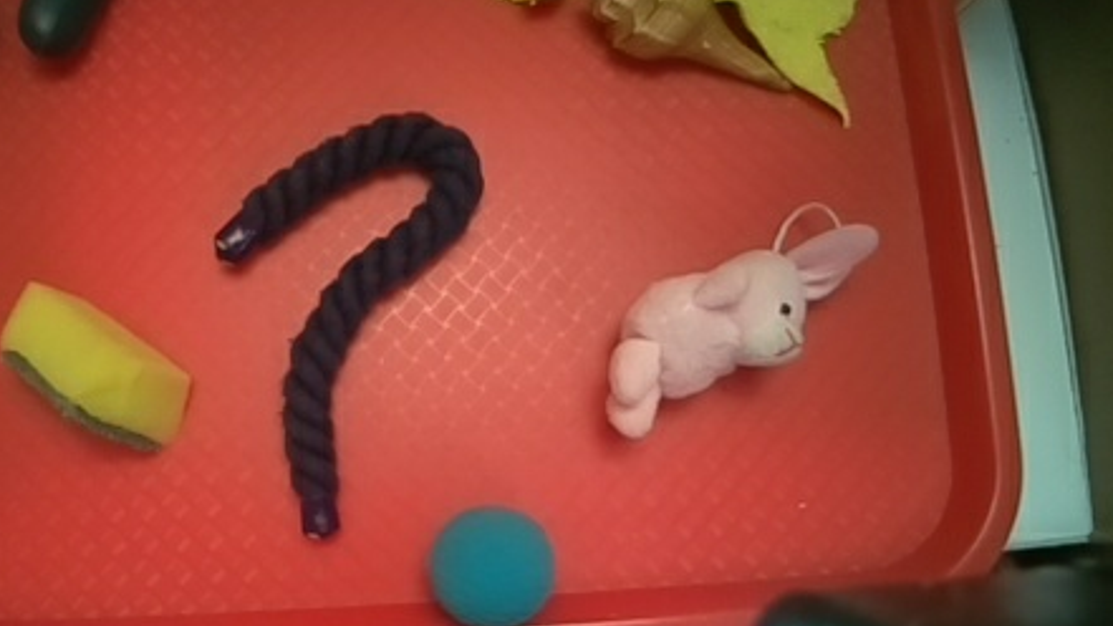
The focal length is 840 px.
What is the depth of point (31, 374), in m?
0.269
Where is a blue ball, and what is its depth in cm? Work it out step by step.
Location: (490, 566)
Opposite edges: (430, 569), (553, 569)
Size in pixels = 553 - 430 = 123 px
Actual size ≈ 4.0 cm
Distance = focal length * actual size / size in pixels = 840 * 4.0 / 123 = 27.3 cm
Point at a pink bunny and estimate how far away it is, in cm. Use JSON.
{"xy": [725, 324], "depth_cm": 26.0}
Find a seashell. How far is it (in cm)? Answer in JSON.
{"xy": [675, 18], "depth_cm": 28.2}
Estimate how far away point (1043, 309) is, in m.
0.305
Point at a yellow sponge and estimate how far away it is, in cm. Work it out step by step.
Location: (94, 369)
Opposite edges: (11, 311), (176, 430)
Size in pixels = sqrt((176 - 11)^2 + (430 - 311)^2) = 203 px
Actual size ≈ 6.6 cm
Distance = focal length * actual size / size in pixels = 840 * 6.6 / 203 = 27.3 cm
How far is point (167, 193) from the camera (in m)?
0.298
